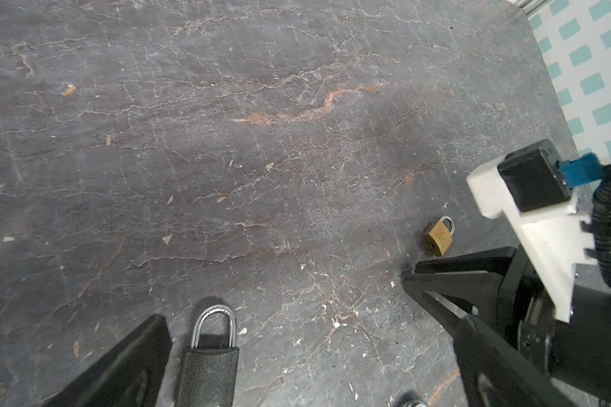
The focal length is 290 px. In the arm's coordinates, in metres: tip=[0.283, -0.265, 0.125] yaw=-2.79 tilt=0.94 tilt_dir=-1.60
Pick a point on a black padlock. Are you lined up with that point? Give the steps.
Black padlock: pixel (208, 370)
Where the gripper would land if lowered straight down: (231, 314)
Error right in the picture: about -0.012 m
Error up in the picture: about -0.027 m
Picture right, in the arm's axes = (cos(yaw), sin(yaw)) = (cos(-2.79), sin(-2.79)) = (-0.939, -0.344)
Picture up, in the arm's axes = (-sin(yaw), cos(yaw)) = (0.344, -0.939)
Move = error right * picture right + error up * picture up = -0.012 * (-0.939, -0.344) + (-0.027) * (0.344, -0.939) = (0.002, 0.029) m
Target = tip + move = (0.283, -0.265) + (0.002, 0.029) = (0.285, -0.236) m
Length of the move = sqrt(0.002^2 + 0.029^2) = 0.029 m
Lined up (within 0.02 m)? 0.029 >= 0.02, so no
